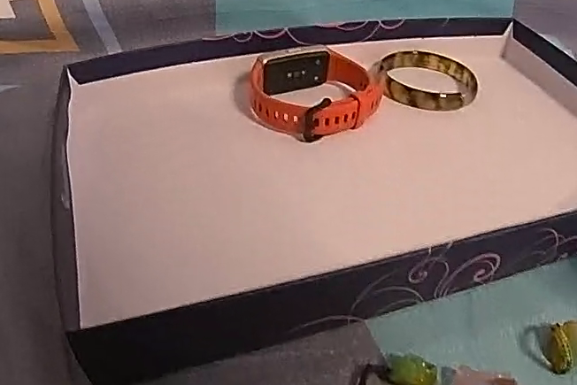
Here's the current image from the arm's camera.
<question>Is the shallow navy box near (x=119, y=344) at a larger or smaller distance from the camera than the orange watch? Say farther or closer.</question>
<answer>closer</answer>
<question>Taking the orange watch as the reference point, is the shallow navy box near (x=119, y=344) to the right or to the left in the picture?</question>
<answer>left</answer>
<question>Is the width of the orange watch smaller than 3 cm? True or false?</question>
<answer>false</answer>
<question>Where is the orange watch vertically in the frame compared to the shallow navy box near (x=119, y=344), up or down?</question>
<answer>up</answer>
